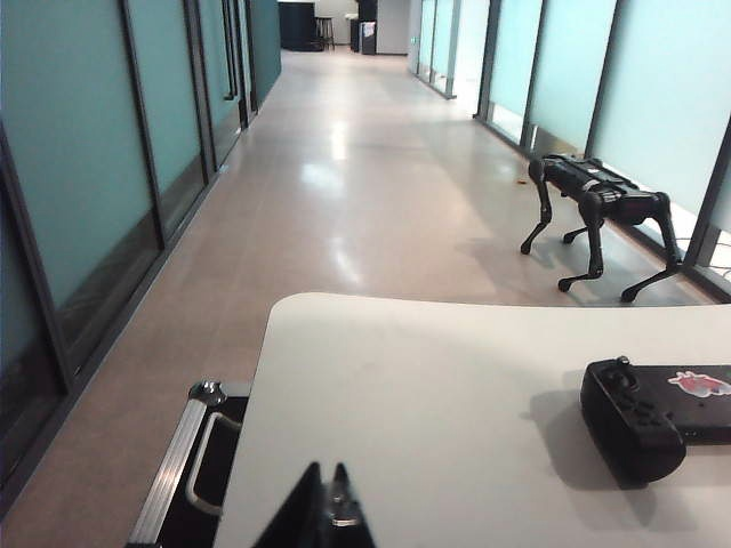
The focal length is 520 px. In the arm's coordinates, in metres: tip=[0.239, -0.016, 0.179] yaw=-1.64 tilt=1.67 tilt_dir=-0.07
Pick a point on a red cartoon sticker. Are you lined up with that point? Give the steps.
Red cartoon sticker: at (697, 385)
Spot straight below the gripper: below the picture
Offset right in the picture ≈ 0.273 m
Offset up in the picture ≈ 0.294 m
Picture right, in the arm's axes = (cos(yaw), sin(yaw)) = (cos(-1.64), sin(-1.64)) = (-0.069, -0.998)
Picture up, in the arm's axes = (-sin(yaw), cos(yaw)) = (0.998, -0.069)
Move = offset right · picture right + offset up · picture up = 0.273 · (-0.069, -0.998) + 0.294 · (0.998, -0.069) = (0.275, -0.293) m
New position = tip + move = (0.239, -0.016) + (0.275, -0.293) = (0.514, -0.309) m
Length of the move = √(0.275² + (-0.293)²) = 0.402 m
Lined up (within 0.02 m)? 0.402 ≥ 0.02, so no
